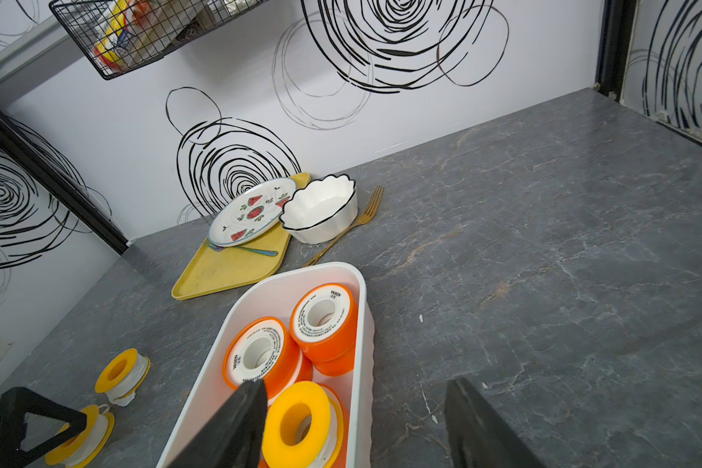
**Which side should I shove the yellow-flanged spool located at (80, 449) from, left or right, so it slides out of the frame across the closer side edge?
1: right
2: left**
1: right

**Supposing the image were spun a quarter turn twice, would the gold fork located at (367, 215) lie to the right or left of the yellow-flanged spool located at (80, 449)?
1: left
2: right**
1: left

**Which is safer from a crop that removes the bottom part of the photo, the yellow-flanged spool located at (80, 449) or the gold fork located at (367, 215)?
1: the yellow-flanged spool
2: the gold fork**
2: the gold fork

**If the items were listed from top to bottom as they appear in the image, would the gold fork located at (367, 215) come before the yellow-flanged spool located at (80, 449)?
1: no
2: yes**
2: yes

